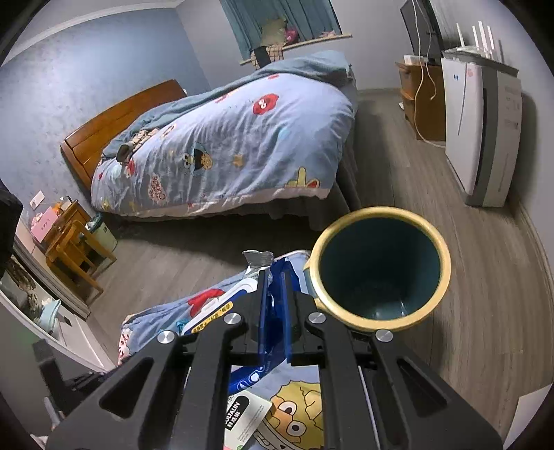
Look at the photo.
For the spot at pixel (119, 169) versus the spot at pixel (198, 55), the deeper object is the spot at pixel (198, 55).
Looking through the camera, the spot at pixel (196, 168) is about 68.5 cm away.
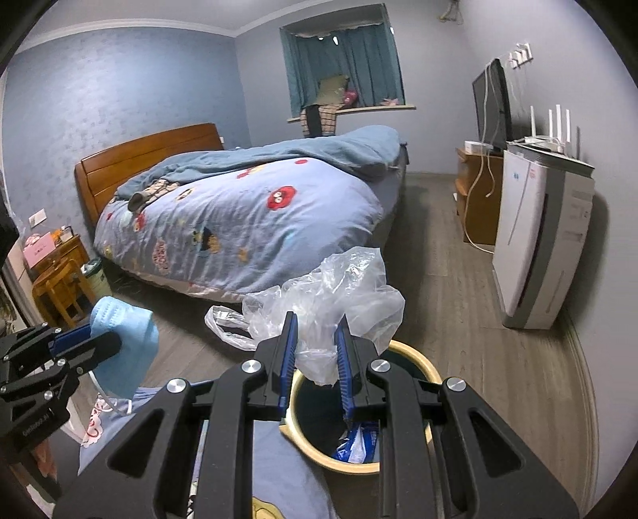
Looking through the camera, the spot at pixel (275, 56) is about 243.0 cm away.
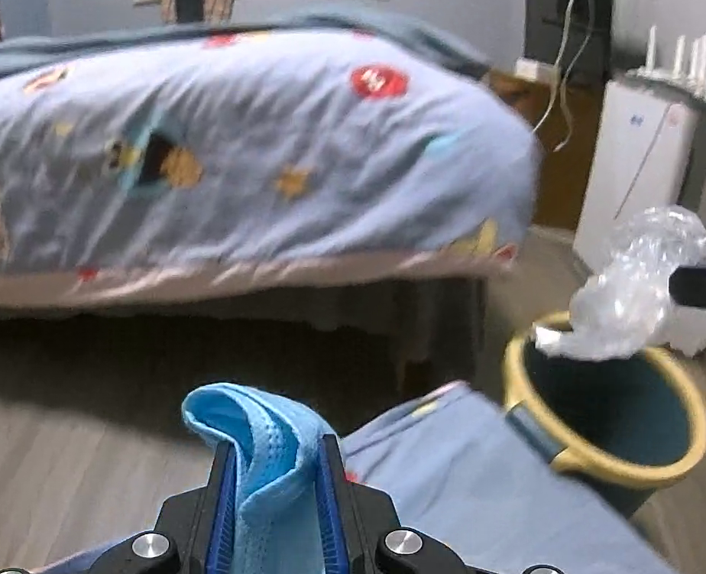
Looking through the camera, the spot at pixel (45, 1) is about 233.4 cm away.
